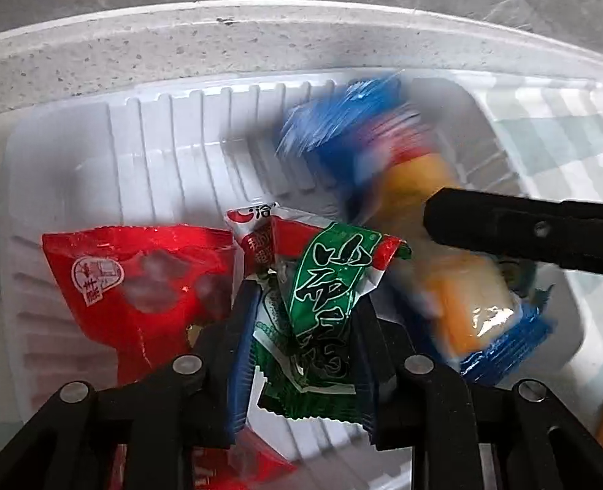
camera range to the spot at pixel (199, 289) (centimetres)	14
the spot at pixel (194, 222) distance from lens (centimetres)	20
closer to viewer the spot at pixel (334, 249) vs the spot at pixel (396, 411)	spot at pixel (396, 411)
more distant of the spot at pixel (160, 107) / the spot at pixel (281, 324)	spot at pixel (160, 107)
